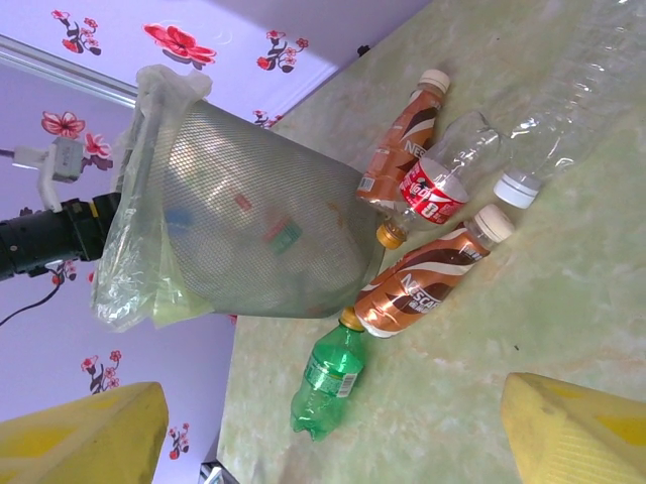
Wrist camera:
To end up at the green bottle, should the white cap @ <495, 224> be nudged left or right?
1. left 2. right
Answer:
1
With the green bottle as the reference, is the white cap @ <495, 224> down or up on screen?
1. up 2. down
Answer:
1
